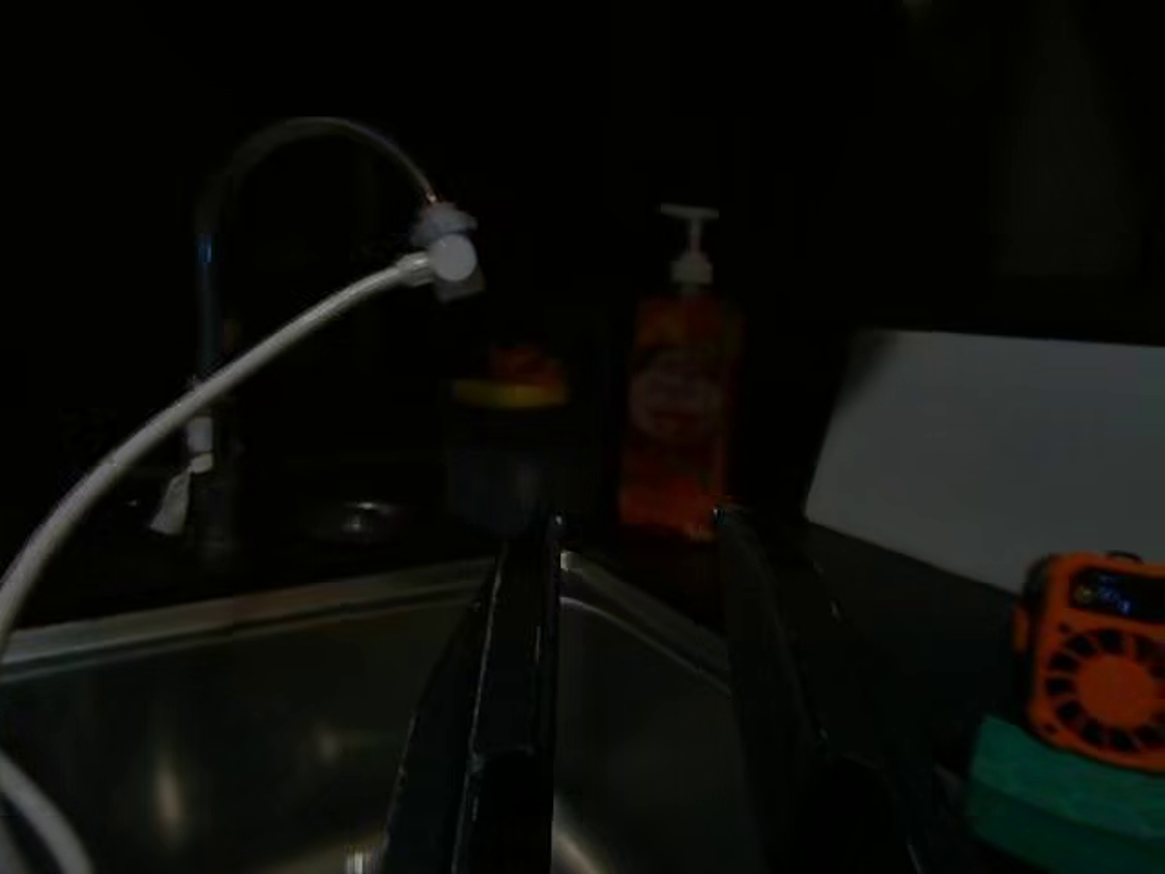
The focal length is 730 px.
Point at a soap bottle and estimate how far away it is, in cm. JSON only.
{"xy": [685, 354], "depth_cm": 60.9}
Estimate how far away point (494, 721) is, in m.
0.066
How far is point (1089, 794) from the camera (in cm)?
29.6
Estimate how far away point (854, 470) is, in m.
0.687
